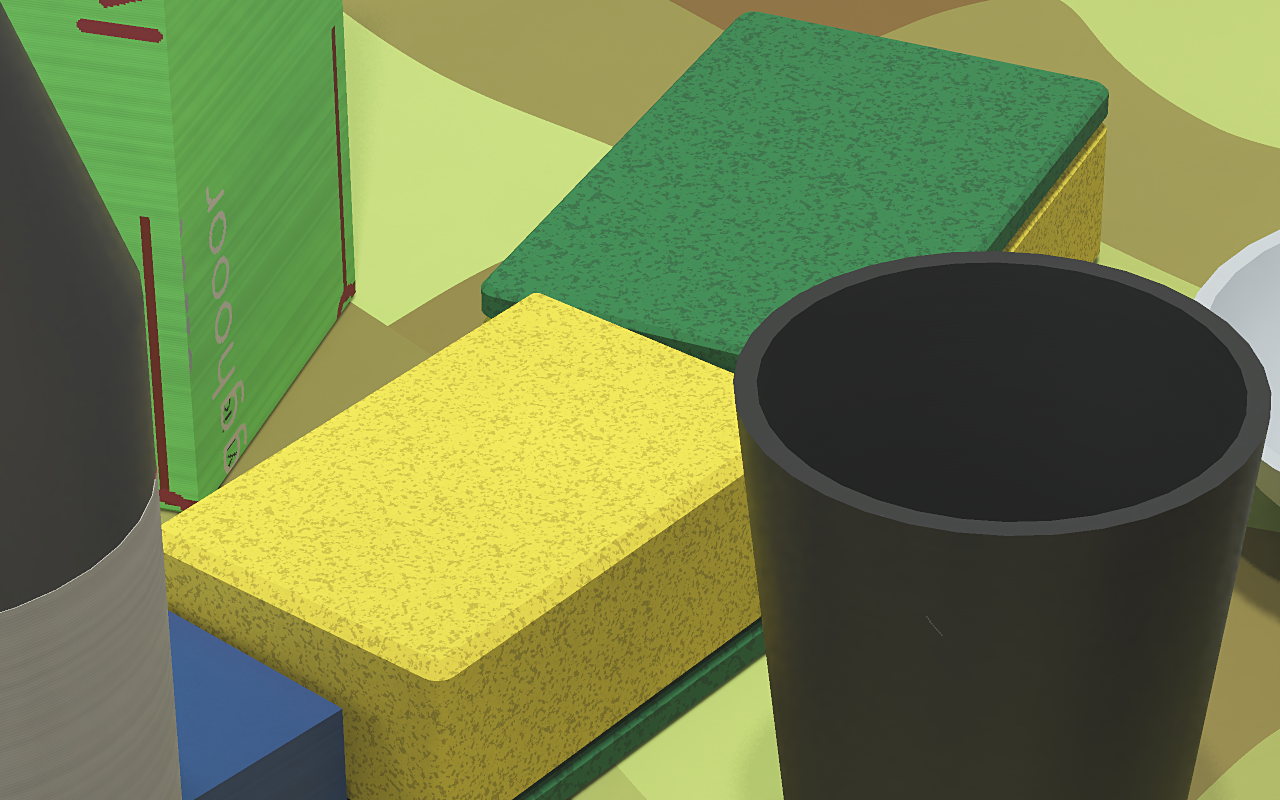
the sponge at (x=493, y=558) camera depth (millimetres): 626
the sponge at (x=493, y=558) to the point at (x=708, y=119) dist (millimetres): 139
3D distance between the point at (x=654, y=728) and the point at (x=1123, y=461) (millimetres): 95
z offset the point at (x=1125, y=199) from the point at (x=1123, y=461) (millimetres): 196
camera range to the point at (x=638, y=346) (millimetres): 674
